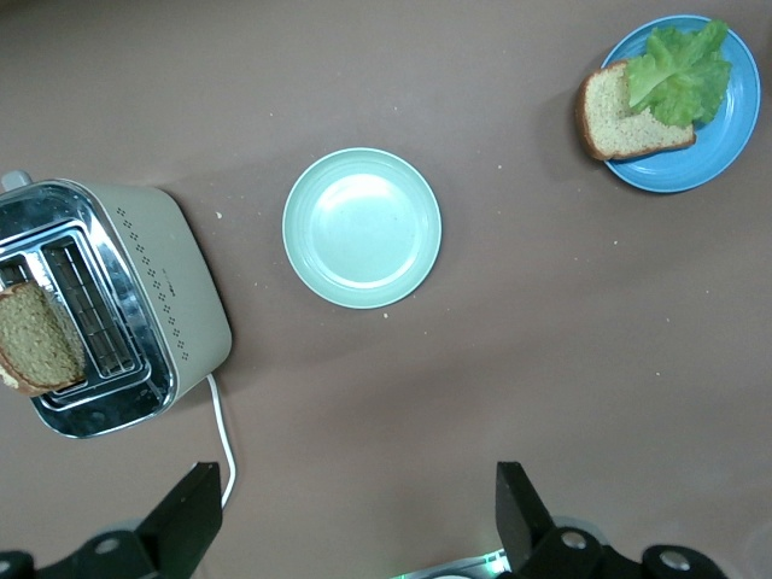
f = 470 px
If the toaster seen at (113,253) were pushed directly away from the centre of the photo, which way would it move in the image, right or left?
left
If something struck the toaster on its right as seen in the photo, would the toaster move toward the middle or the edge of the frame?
the edge
